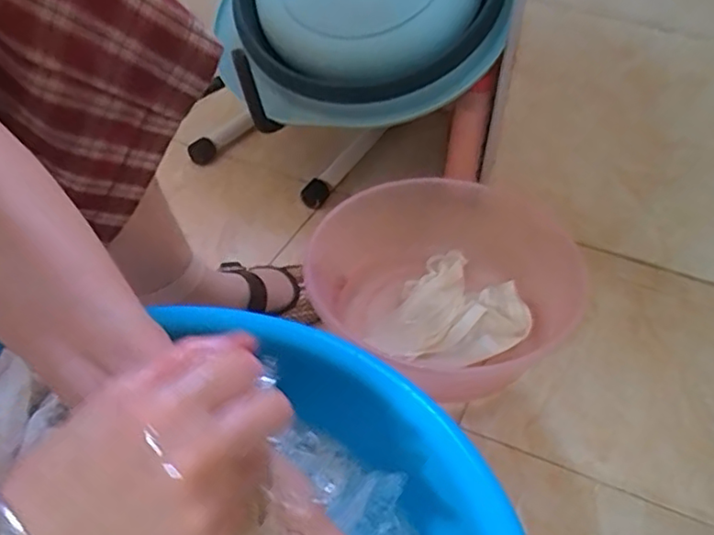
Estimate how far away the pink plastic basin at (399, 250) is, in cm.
69.7
